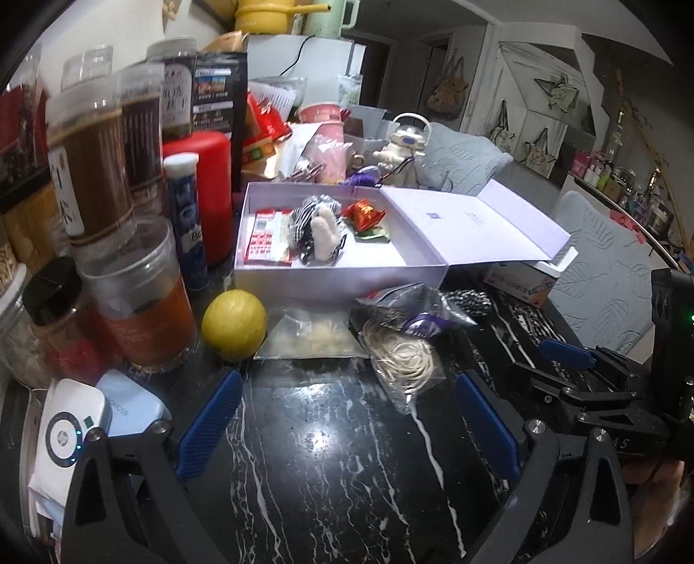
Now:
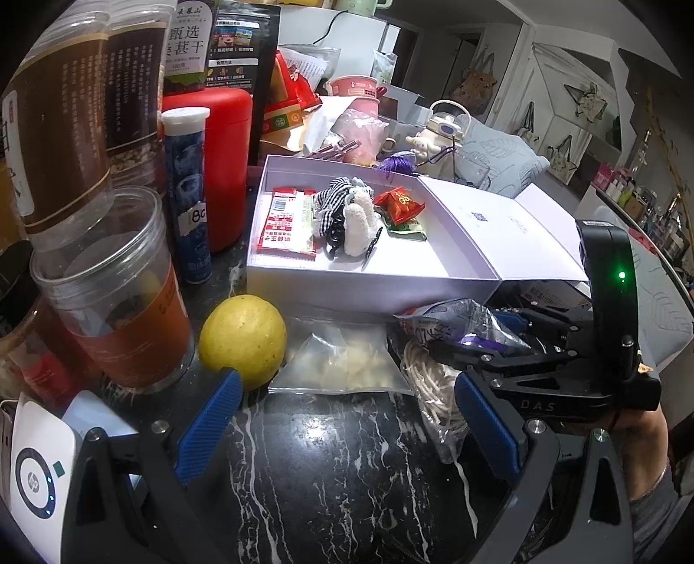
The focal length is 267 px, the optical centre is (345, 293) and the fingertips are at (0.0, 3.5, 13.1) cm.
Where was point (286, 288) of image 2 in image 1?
[267, 285]
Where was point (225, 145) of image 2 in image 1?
[212, 181]
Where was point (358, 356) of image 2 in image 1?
[324, 333]
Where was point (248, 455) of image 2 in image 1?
[239, 411]
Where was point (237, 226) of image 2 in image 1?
[227, 243]
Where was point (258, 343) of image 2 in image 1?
[244, 321]
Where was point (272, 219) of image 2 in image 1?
[255, 236]
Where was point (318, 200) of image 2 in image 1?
[292, 217]
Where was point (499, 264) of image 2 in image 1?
[447, 252]
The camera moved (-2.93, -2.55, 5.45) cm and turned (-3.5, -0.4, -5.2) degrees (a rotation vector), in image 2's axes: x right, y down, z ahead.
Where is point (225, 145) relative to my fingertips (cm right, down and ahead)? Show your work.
In image 1: (212, 181)
Lens distortion: too large to triangulate
Depth ≈ 17.4 cm
Right of the camera ≈ -9.6 cm
Down from the camera ≈ -11.9 cm
Offset = (right, down, depth) − fingertips = (-9.6, -11.9, 17.4) − (0.0, 3.5, 13.1) = (-9.6, -15.4, 4.3) cm
Between the fingers? no
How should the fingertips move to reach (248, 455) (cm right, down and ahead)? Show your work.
In image 1: (239, 411)
Lens distortion: too large to triangulate
Depth ≈ 13.3 cm
Right of the camera ≈ -5.9 cm
Down from the camera ≈ 9.9 cm
Offset = (right, down, depth) − fingertips = (-5.9, 9.9, 13.3) − (0.0, 3.5, 13.1) = (-5.9, 6.4, 0.2) cm
Between the fingers? no
